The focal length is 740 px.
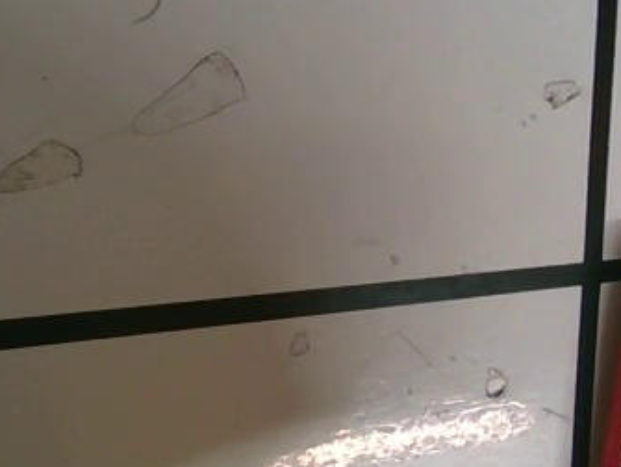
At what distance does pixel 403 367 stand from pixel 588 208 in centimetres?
4.1

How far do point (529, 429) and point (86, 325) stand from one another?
0.245 feet

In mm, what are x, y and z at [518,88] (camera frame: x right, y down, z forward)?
(32, -22, 112)

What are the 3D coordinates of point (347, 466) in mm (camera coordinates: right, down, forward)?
(6, 37, 114)

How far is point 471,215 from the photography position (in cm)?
11.3

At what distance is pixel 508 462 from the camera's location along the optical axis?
0.123m

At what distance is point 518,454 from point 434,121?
60 mm

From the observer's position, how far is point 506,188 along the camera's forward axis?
0.114m

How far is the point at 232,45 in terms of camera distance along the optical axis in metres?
0.099

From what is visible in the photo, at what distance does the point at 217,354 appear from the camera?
0.106 m

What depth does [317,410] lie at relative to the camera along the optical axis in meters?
0.111

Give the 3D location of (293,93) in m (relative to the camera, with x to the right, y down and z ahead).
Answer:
(-0.002, -0.019, 0.103)

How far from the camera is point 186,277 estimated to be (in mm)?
103

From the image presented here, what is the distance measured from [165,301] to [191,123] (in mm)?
24

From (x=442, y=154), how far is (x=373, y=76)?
16 millimetres

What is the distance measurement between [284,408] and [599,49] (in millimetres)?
75

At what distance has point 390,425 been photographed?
0.115 meters

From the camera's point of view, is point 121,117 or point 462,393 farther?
point 462,393

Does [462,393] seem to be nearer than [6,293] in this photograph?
No

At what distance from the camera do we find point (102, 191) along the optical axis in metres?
0.098
